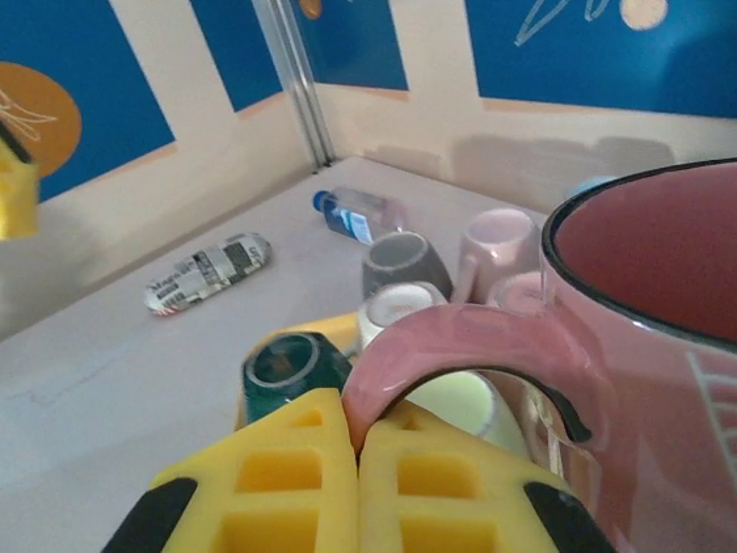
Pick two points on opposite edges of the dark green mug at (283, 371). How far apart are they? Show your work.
True size ≈ 6.4 cm
Edge pixels: (242, 387), (339, 351)
Size in the image = sqrt((339 - 242)^2 + (387 - 351)^2) = 103 px
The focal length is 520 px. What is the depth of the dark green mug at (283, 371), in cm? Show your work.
Distance = focal length * true size / size in the image = 520 * 6.4 / 103 = 32.3 cm
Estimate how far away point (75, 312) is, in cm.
69.8
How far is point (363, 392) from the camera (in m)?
0.080
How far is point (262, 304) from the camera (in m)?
0.589
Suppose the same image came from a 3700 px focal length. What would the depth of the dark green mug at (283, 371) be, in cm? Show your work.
Distance = focal length * true size / size in the image = 3700 * 6.4 / 103 = 229.9 cm
